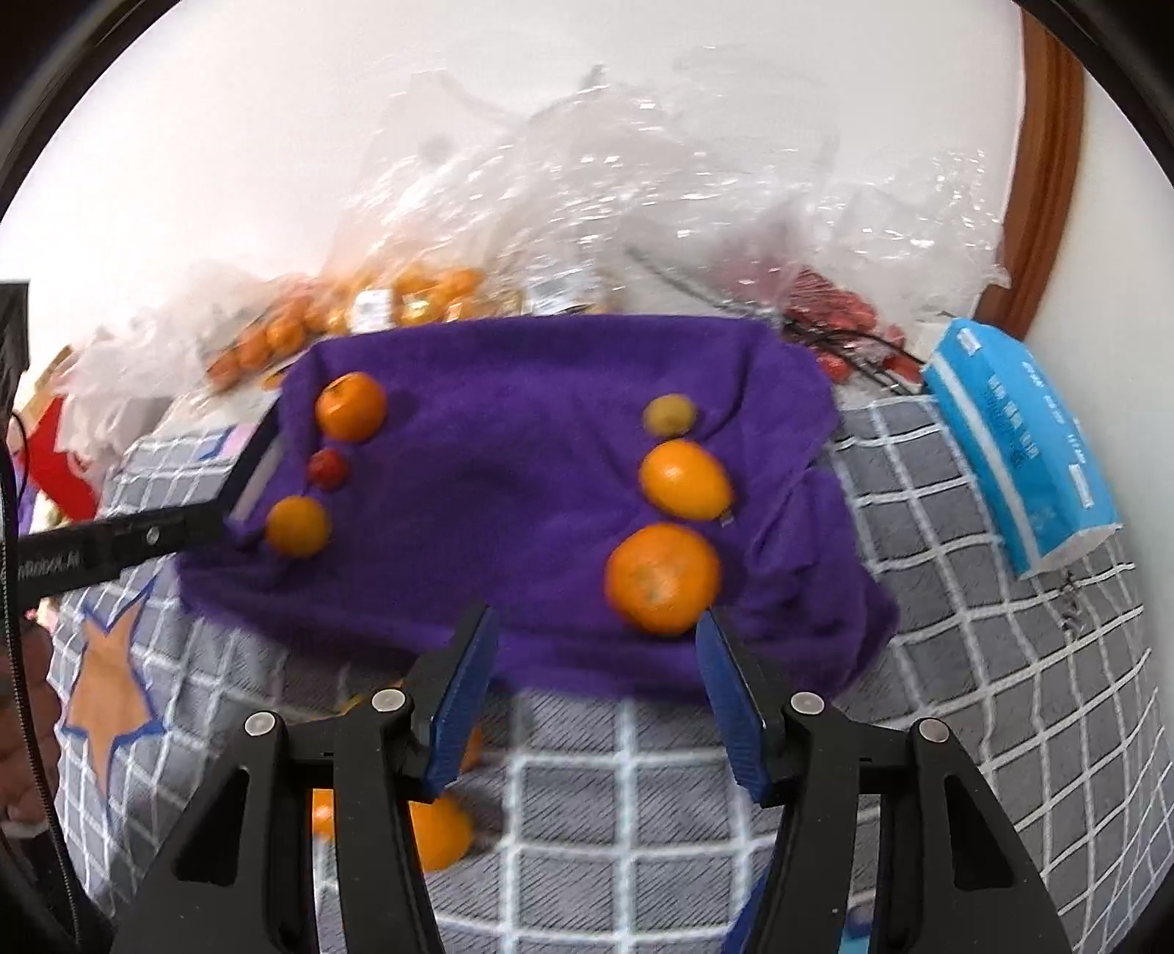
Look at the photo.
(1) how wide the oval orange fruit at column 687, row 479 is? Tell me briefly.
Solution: Looks like 1.7 inches.
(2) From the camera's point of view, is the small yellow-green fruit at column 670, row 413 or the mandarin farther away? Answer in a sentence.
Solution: The small yellow-green fruit, it's more distant.
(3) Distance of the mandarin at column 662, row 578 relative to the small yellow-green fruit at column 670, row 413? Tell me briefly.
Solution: Approximately 4.0 inches.
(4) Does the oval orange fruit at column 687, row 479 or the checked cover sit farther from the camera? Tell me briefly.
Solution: Looks like the oval orange fruit.
